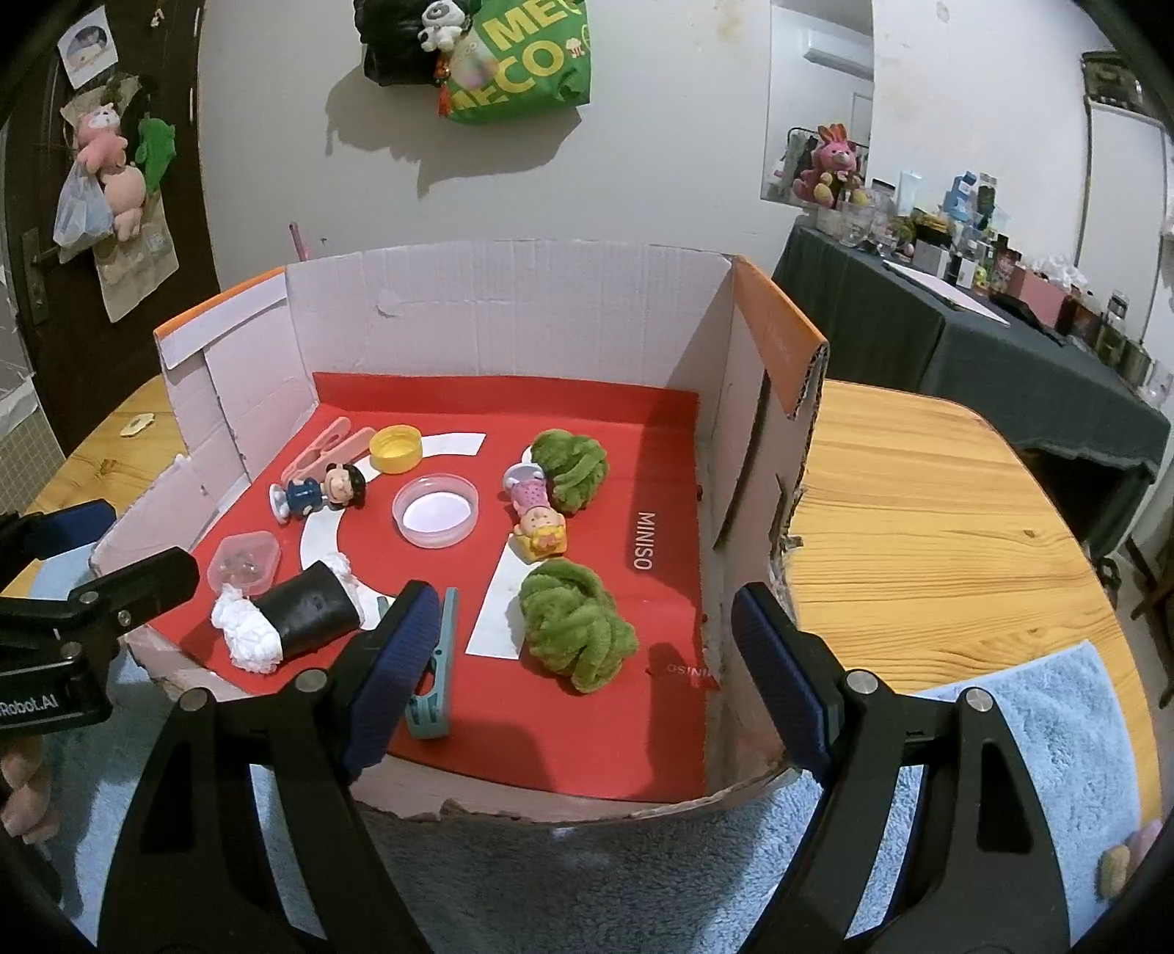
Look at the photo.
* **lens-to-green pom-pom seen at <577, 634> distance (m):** 0.12
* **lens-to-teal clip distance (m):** 0.12
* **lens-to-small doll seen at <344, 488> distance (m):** 0.20
